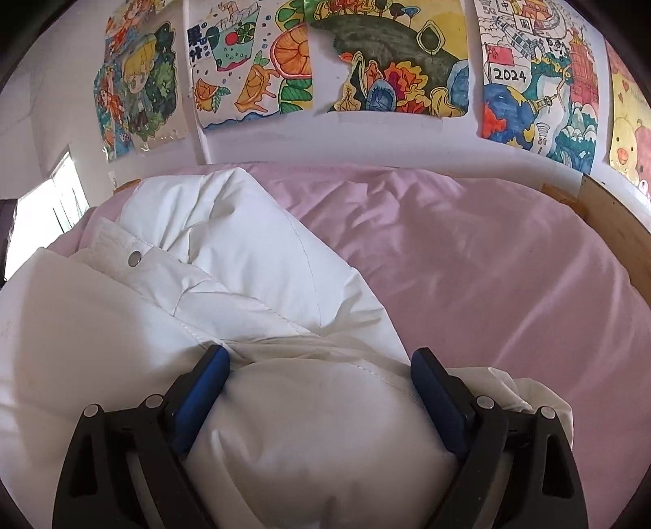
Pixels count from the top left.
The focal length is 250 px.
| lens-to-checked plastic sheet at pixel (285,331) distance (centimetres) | can't see any checked plastic sheet |
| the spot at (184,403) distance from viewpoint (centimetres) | 6.7 |
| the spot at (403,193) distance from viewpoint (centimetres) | 28.4 |
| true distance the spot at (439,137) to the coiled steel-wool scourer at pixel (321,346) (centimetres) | coiled steel-wool scourer not found |
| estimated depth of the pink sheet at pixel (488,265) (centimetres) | 16.9 |
